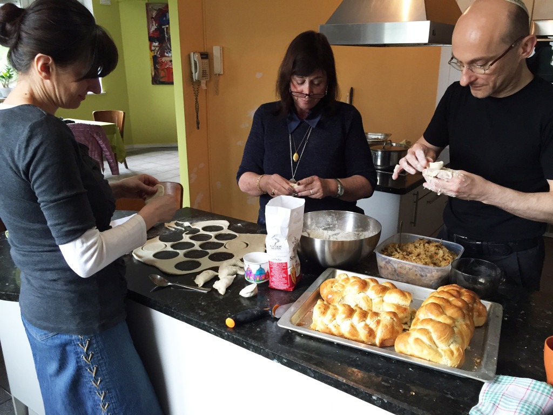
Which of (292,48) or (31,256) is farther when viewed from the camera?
(292,48)

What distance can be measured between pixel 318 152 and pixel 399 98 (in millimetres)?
2645

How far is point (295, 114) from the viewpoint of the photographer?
6.23 feet

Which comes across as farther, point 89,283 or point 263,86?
point 263,86

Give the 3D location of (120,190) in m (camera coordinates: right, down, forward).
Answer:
(-0.51, -0.06, 1.40)

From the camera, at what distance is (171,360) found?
1.32 meters

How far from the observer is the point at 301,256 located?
1.44 meters

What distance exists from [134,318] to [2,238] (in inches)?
31.1

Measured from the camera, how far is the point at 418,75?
409cm

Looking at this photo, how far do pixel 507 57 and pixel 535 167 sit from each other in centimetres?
39

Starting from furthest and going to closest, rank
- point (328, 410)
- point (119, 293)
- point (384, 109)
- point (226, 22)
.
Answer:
1. point (384, 109)
2. point (226, 22)
3. point (119, 293)
4. point (328, 410)

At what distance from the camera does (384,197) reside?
2711 mm

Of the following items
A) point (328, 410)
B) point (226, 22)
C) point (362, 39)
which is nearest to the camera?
point (328, 410)

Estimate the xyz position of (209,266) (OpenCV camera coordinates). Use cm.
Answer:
(-23, 20, 145)

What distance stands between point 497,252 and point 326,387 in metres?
0.93

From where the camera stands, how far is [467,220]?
1.59m

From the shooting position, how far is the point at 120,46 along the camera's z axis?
8.02m

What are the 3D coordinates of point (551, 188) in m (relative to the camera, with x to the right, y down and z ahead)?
(0.85, -0.06, 1.32)

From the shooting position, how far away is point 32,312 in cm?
112

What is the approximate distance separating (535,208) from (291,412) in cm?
93

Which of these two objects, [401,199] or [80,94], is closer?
[80,94]

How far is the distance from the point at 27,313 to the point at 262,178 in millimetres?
973

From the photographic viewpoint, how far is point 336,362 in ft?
3.12
